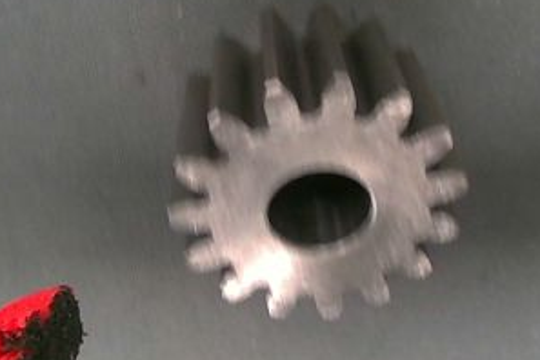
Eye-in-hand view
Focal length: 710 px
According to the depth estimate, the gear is 9.2 centimeters from the camera.
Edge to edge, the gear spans 4.0 centimeters.
